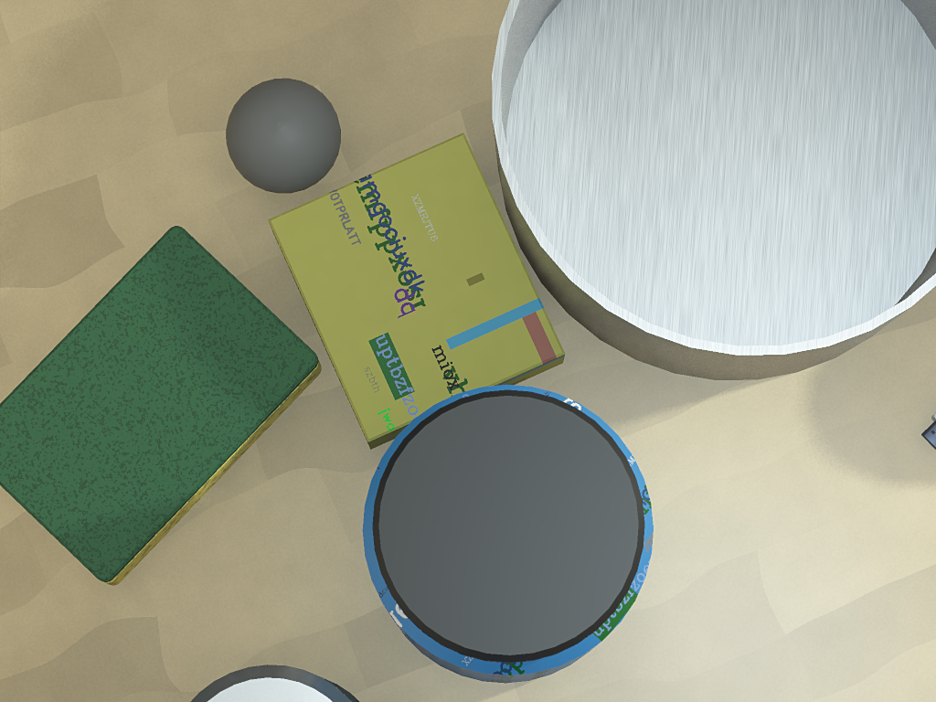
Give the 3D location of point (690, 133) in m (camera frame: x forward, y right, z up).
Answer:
(1.142, 0.078, 0.076)

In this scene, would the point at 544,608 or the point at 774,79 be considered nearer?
the point at 544,608

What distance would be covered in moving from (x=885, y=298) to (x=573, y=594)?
0.216 metres

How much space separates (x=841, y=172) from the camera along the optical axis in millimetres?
1141

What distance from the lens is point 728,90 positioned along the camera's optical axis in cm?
114.4

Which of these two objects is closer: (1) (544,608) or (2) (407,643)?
(1) (544,608)

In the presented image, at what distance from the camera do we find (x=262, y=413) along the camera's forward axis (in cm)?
110.5

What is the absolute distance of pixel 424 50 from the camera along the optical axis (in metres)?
1.150

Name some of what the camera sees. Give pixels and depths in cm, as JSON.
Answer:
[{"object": "jar", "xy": [507, 532], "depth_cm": 97.8}, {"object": "box", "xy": [416, 287], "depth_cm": 111.1}]

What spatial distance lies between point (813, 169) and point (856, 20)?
5.5cm

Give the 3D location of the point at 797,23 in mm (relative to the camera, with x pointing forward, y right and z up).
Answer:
(1147, 116, 115)

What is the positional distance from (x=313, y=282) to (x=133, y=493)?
9.4cm

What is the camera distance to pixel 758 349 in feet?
3.417

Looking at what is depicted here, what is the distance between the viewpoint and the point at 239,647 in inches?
44.30

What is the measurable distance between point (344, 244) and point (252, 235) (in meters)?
0.045

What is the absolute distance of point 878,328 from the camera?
1079 millimetres

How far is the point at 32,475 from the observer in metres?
1.103
